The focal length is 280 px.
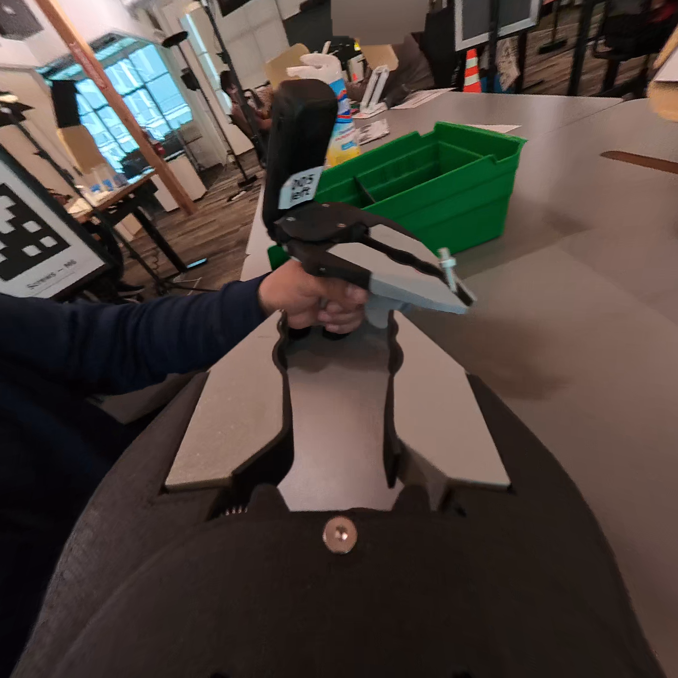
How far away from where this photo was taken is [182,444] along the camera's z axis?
0.070m

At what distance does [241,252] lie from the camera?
111.20 inches

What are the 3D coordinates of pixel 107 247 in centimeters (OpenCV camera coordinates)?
(-149.4, -58.9, 183.6)

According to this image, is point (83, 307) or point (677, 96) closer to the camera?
point (677, 96)

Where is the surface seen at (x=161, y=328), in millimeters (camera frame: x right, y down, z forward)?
(-222, -13, 356)

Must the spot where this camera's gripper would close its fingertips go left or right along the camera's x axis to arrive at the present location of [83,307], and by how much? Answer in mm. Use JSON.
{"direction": "left", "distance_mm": 333}

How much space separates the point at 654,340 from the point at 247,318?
34.3cm

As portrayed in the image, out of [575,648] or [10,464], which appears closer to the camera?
[575,648]

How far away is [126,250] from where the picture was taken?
4172 mm

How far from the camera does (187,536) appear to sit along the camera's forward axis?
0.049m

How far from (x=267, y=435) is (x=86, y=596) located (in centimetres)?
3.8

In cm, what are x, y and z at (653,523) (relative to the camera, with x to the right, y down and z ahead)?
(16.2, 9.5, 14.6)

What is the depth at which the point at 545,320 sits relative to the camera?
9.87 inches

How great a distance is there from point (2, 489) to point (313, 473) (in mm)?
282

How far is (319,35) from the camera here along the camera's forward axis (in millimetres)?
4980

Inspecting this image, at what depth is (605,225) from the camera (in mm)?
308

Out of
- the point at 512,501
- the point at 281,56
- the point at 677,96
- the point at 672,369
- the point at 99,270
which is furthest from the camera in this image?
the point at 281,56

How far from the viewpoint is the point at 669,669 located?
0.383ft

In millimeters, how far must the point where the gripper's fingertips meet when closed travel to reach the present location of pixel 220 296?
217

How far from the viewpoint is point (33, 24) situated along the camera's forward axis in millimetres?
3917

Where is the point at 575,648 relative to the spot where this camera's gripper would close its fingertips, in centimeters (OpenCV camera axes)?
(3.2, 5.6, -11.5)

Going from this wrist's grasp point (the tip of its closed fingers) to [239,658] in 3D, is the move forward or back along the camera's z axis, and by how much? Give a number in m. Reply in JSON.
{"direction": "back", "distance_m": 0.115}

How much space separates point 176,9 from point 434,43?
625.0 cm

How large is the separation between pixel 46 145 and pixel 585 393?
6268mm

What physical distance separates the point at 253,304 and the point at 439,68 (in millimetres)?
2191

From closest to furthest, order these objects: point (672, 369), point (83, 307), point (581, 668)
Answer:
point (581, 668), point (672, 369), point (83, 307)

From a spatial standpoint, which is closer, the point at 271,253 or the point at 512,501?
the point at 512,501
